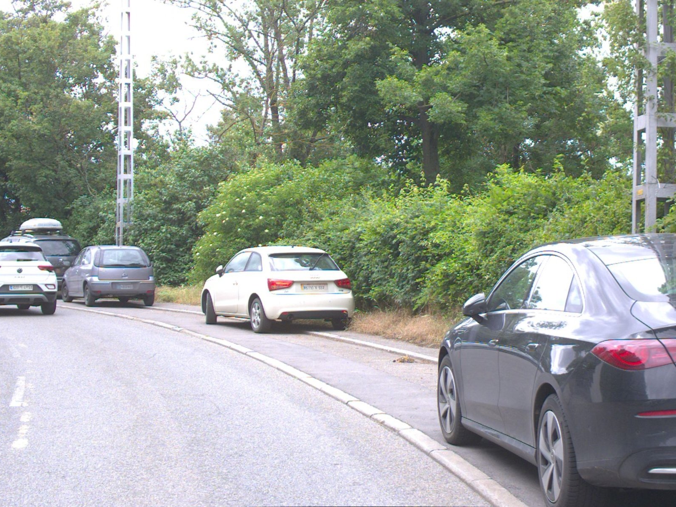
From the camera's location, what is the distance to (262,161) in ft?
142

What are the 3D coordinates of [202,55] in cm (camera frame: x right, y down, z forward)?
(-471, -682, 5035)

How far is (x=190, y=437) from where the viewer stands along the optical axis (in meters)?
11.4

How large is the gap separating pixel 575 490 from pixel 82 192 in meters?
40.0

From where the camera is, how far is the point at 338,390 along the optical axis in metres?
14.6

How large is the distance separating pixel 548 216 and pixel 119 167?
92.7 feet

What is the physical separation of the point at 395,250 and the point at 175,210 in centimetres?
1618

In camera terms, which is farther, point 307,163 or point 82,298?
point 307,163

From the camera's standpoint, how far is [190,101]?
47.2 m

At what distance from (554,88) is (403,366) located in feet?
39.9

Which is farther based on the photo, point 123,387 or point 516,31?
point 516,31

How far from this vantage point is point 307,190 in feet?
115

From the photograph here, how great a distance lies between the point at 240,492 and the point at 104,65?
115 ft

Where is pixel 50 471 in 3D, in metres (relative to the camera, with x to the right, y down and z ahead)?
(-1.90, 1.43, 9.59)

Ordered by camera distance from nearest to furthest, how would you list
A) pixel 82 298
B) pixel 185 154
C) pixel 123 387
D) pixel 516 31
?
pixel 123 387 → pixel 516 31 → pixel 82 298 → pixel 185 154

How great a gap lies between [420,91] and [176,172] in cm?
1536

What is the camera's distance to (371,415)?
12.7 m

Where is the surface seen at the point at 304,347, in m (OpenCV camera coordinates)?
(-0.47, 1.31, 20.41)

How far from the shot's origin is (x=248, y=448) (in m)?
10.7

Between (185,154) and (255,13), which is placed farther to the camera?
(255,13)

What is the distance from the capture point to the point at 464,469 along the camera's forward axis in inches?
371

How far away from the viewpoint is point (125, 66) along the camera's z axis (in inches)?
1804

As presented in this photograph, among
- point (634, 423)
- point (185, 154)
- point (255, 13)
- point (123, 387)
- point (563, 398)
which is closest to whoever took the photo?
point (634, 423)
